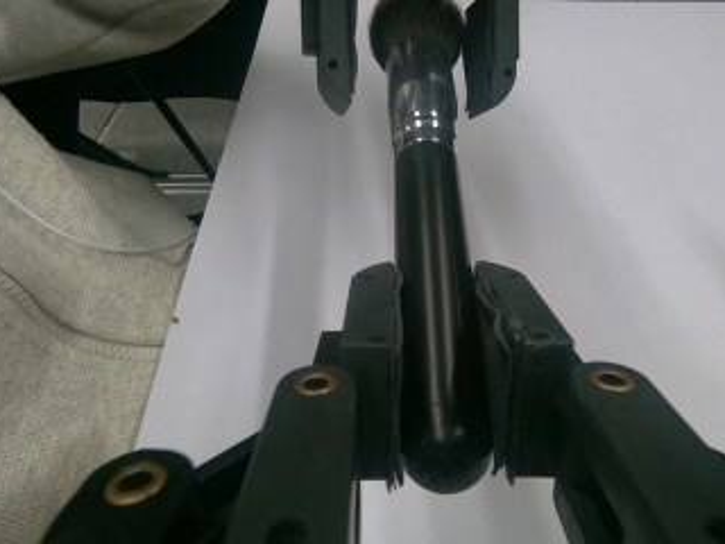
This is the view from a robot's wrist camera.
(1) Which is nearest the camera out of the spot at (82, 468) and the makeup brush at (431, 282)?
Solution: the makeup brush at (431, 282)
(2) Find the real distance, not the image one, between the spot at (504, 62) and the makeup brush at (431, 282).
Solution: around 105 mm
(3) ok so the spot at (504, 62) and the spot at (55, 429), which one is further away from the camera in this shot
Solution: the spot at (55, 429)
